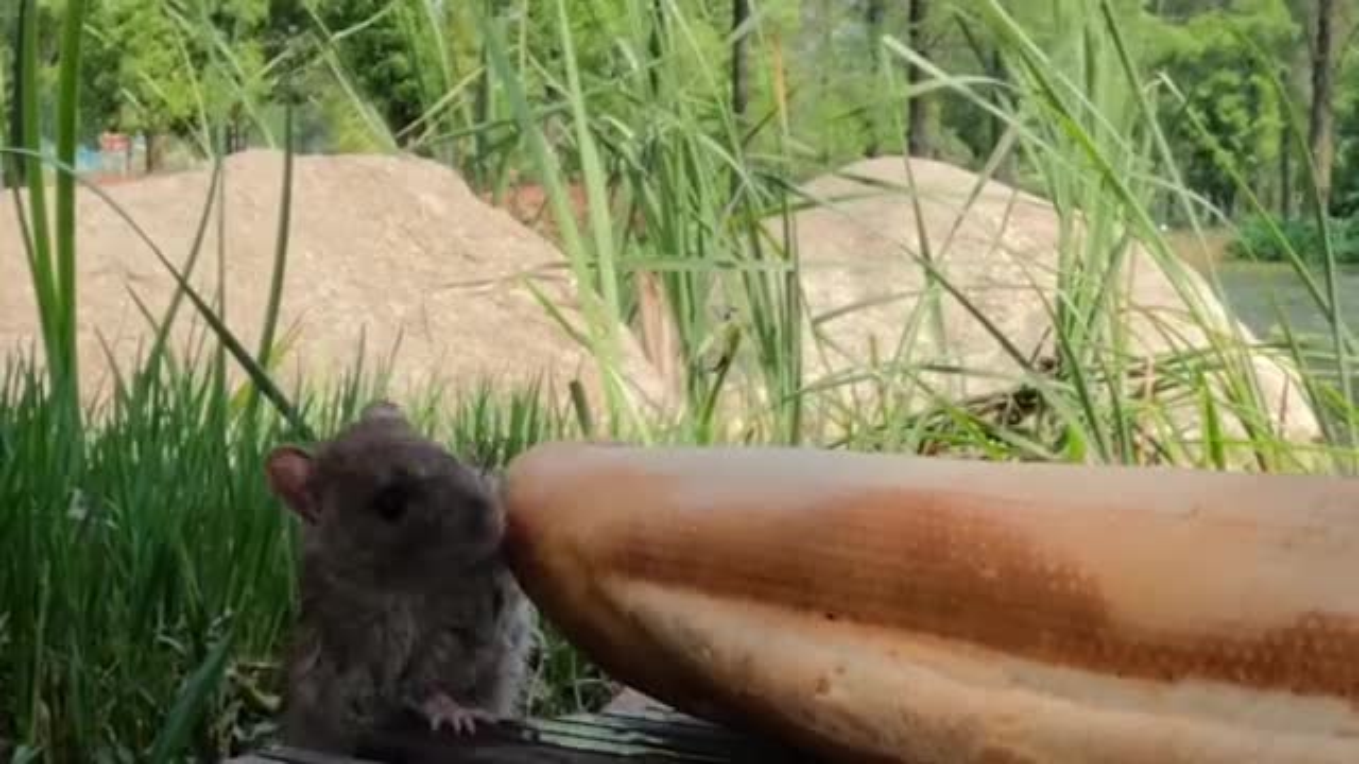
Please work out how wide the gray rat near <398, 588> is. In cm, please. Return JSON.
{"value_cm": 6.7}
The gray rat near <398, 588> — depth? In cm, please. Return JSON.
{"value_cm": 101.7}
